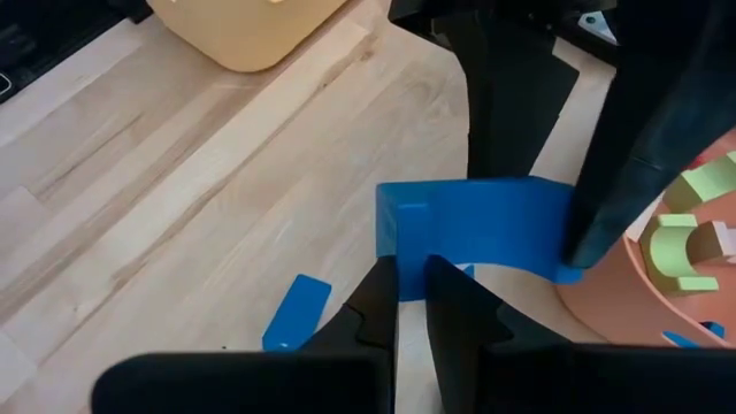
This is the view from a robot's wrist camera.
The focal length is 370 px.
**Need depth of the spot at pixel (45,129) from the camera. Roughly is fine.**
Around 347 mm

**Can you see whether the spot at pixel (505,191) or the spot at pixel (420,84) is farther from the camera?**
The spot at pixel (420,84)

**how far away is the spot at pixel (322,62) from the spot at pixel (45,129)
Roughly is fine.**
Around 272 mm

**Give me the depth of the spot at pixel (184,120). Roughly is fine.**
Around 354 mm

**is the spot at pixel (322,62) more distant from the lens than the spot at pixel (654,188)**
Yes

**What's the camera depth reading for the spot at pixel (483,50)? Roughly is fine.**
Around 126 mm

**What distance is there between the spot at pixel (420,84) and the spot at pixel (184,120)? Roughly is fine.**
Around 235 mm

